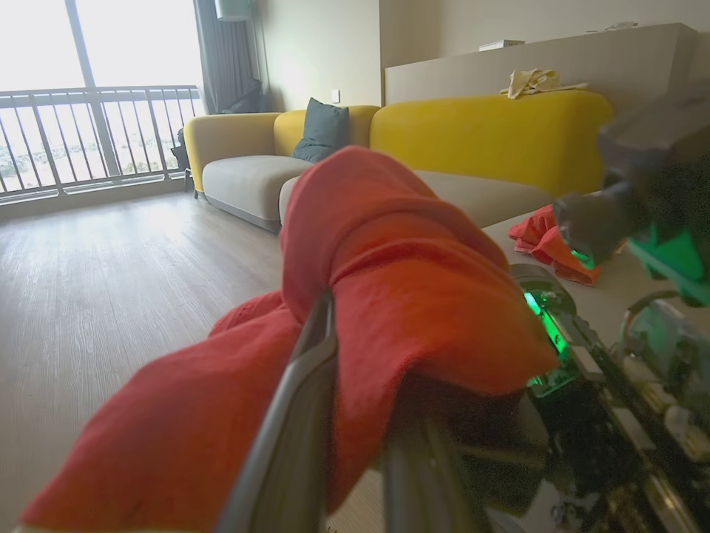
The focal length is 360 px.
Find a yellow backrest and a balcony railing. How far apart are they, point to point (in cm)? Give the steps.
Yellow backrest: pixel (495, 138), depth ≈ 134.8 cm
Balcony railing: pixel (52, 139), depth ≈ 265.8 cm
Difference in the image plane ≈ 288.9 cm
Depth difference = 265.8 - 134.8 = 131.0 cm
Total distance = √(difference in the image plane² + depth difference²) = √(288.9² + 131.0²) = 317.2 cm
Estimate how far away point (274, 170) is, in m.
1.807
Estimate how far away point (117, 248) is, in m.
1.827
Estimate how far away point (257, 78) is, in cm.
320.0
